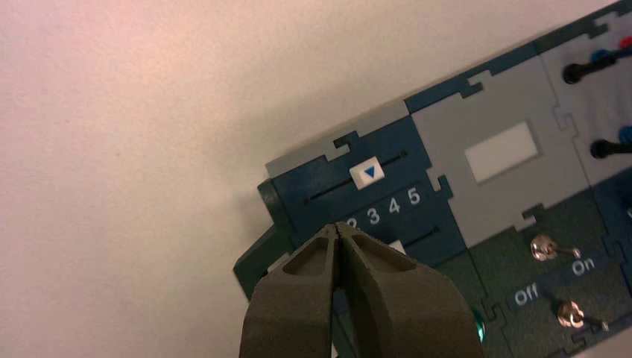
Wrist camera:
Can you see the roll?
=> No
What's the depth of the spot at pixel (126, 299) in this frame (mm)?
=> 285 mm
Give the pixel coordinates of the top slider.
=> (367, 171)
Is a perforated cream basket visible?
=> No
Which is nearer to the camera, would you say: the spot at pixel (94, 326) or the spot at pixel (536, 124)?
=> The spot at pixel (536, 124)
